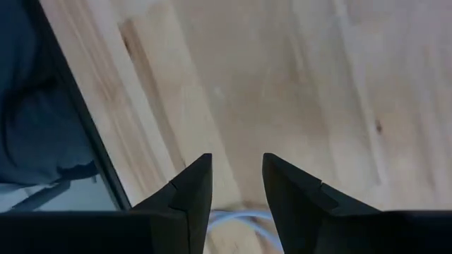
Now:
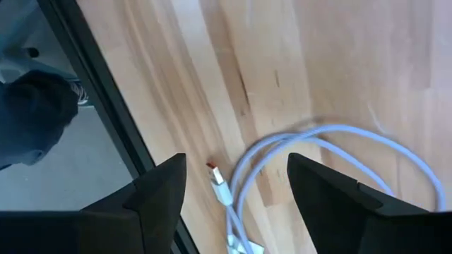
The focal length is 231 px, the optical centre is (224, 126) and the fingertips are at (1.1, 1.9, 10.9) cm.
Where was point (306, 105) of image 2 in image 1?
[234, 188]
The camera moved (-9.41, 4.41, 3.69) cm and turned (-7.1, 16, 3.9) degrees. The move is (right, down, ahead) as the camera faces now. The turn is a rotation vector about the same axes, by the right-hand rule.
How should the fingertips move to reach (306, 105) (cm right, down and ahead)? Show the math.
In image 1: (234, 188)
Lens distortion: small
Corrected for the turn = (234, 188) rotated by (7.1, -16, -3.9) degrees = (172, 161)
Parallax in x = 172 - 306 = -134 px
Pixels from centre = 172 - 224 = -52 px
Depth = (focal length × move right - pixels from centre × move ahead) / parallax = (231 × (-9.41) - (-52) × 3.69) / (-134) = (-2173.71 - (-191.88)) / (-134) = -1981.83 / (-134) = 14.8 cm
Right of the camera = (x - centre x) × depth / focal length = (306 - 224) × 14.8 / 231 = 5.3 cm
Down from the camera = (y - centre y) × depth / focal length = (105 - 126) × 14.8 / 231 = -1.3 cm
From the fingertips = (right, down, depth) - fingertips = (5.3, -1.3, 14.8) - (1.1, 1.9, 10.9) = (4.2, -3.2, 3.9) cm
Between the fingers? no
